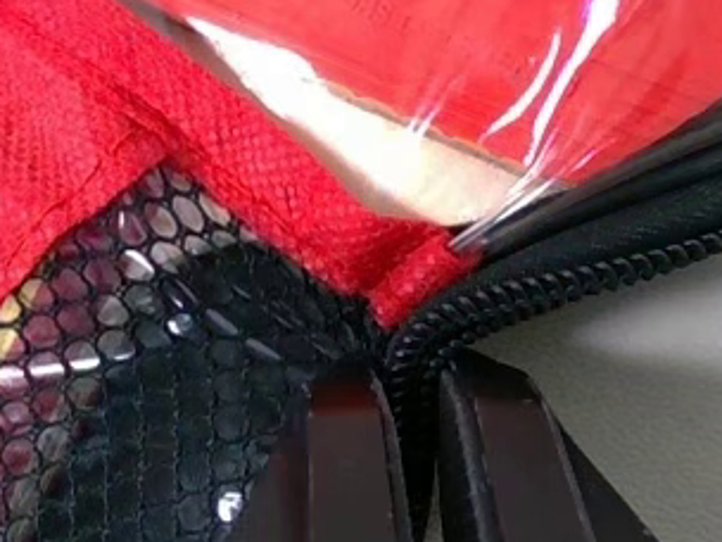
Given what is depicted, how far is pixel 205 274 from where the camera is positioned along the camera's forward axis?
0.102m

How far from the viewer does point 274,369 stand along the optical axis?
0.098 m

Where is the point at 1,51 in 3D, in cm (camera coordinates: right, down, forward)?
(-4.3, -2.6, 11.0)

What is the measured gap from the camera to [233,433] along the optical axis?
0.324 ft

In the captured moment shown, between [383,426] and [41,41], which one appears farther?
[41,41]

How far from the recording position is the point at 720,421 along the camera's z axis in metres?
0.097

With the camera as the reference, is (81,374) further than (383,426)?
Yes

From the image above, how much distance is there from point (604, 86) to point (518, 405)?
32 mm

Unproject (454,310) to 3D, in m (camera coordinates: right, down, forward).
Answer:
(0.008, 0.004, 0.085)

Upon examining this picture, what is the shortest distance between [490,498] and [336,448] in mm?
12

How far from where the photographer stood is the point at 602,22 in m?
0.089

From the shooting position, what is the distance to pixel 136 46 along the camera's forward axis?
0.103m

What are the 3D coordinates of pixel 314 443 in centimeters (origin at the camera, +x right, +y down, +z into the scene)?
(-0.4, 1.4, 7.4)

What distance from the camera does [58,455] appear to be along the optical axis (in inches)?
4.13

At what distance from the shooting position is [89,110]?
0.345 feet

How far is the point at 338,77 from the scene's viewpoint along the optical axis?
4.11 inches

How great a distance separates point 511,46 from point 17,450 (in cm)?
7.1

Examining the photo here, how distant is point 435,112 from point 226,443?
0.135 feet

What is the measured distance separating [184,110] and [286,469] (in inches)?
1.76
